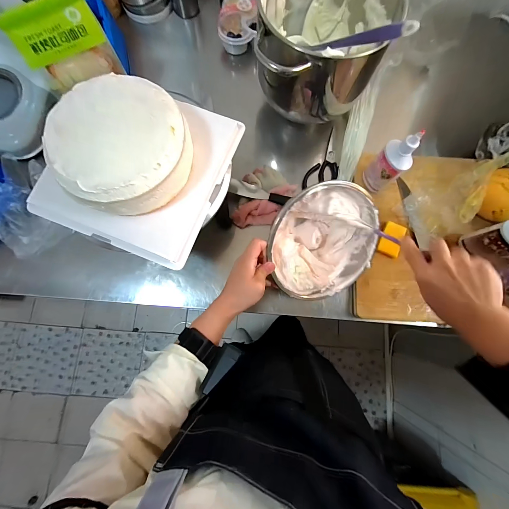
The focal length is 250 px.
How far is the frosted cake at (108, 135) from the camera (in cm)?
36.4
